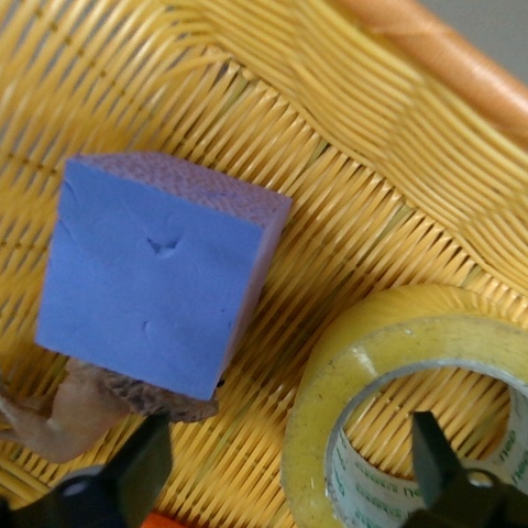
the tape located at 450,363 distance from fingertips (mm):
67
